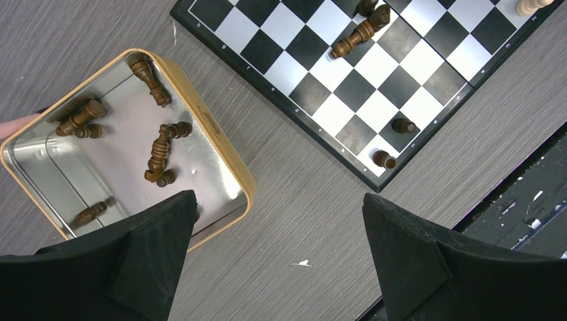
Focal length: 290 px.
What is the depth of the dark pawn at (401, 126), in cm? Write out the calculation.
Real size ≈ 2.3 cm
Edges: (392, 126), (415, 126)
Size in pixels = 415 − 392 = 23 px
Distance = focal length × real size / size in pixels = 290 × 2.3 / 23 = 29.0 cm
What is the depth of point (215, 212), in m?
0.333
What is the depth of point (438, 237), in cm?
8.5
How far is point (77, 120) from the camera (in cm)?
29.8
